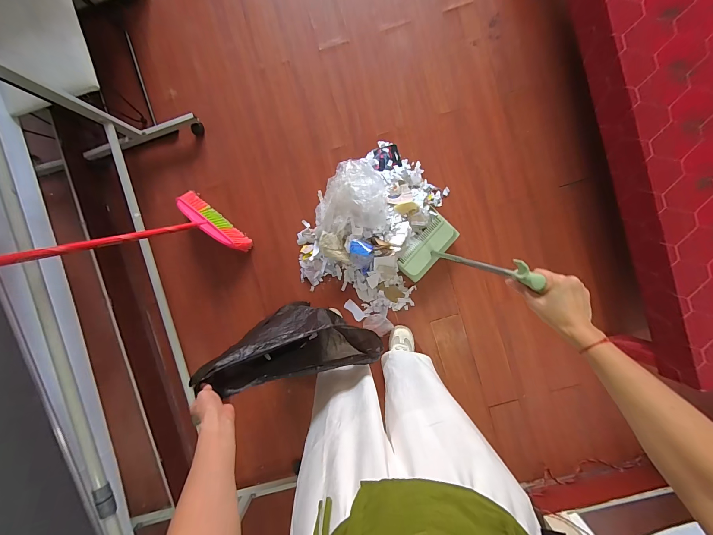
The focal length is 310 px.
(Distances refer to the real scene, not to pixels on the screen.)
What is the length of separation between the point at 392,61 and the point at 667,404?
1.285 m

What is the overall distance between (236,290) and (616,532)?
161.4cm

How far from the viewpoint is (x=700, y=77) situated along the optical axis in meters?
0.810

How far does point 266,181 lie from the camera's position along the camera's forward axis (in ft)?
4.056

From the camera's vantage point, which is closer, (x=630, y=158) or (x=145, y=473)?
(x=630, y=158)

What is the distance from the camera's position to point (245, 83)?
1225mm

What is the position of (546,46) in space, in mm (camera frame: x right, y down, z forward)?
(715, -832, 1148)

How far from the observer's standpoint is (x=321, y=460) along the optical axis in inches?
23.01

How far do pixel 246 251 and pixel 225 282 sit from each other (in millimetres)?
162

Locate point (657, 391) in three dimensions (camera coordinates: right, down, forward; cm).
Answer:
(34.9, 14.4, 35.4)

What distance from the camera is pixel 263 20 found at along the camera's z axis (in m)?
1.208

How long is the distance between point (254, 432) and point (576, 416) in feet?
4.103

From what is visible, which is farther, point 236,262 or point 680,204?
point 236,262

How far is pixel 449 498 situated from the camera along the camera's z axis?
40.1cm

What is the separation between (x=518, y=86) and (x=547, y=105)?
0.428 ft

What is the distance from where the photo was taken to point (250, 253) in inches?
49.00

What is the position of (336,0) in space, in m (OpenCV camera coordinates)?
(-0.078, -1.066, 1.218)

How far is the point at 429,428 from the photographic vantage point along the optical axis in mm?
576

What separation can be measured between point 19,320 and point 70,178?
61.6cm

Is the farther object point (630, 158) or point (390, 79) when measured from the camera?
point (390, 79)

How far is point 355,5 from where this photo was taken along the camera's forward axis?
1.216 m
